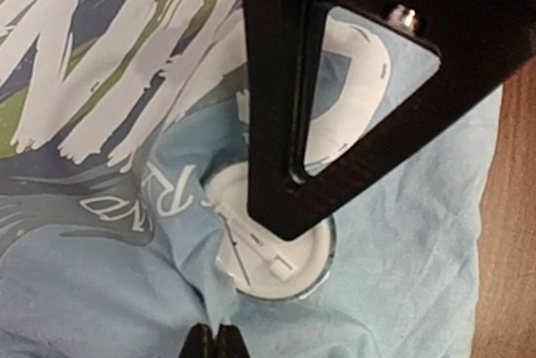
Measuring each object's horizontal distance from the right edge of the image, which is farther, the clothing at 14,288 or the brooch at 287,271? the clothing
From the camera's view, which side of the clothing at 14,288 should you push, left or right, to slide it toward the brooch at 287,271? left
